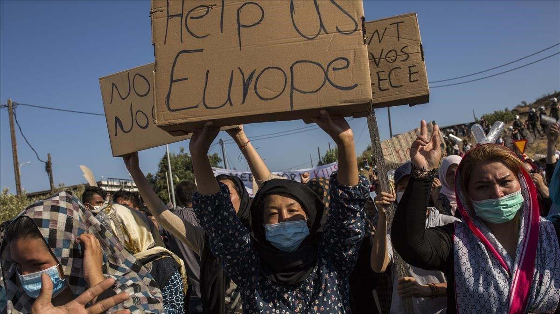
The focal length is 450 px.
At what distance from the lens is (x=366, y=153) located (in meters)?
47.1

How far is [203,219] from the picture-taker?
2.16m

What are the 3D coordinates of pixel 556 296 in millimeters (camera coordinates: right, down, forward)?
(1310, 660, 2119)

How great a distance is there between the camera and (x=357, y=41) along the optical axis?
181cm

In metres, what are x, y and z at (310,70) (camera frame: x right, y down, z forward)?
(0.12, -0.36, 1.83)

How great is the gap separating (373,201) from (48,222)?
9.33 ft

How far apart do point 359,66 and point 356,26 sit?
17cm

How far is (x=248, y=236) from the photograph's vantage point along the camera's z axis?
91.8 inches

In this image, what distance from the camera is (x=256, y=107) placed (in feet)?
6.01

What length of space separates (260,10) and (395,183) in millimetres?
2355

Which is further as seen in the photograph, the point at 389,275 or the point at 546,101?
the point at 546,101

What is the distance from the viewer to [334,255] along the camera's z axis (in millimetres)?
2336

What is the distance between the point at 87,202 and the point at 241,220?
3361mm

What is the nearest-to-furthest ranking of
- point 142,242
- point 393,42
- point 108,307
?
point 108,307 < point 393,42 < point 142,242

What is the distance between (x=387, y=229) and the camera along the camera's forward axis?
2.98 meters

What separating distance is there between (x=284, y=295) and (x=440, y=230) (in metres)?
0.90

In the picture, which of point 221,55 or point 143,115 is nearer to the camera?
point 221,55

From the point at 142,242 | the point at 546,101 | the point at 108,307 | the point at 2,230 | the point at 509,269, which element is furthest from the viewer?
the point at 546,101

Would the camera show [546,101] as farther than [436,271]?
Yes

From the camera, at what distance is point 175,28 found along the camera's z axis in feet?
6.30

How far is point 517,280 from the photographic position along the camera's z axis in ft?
6.97

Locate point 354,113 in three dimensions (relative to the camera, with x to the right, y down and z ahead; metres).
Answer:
(0.33, -0.19, 1.98)

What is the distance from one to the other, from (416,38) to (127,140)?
1.86m
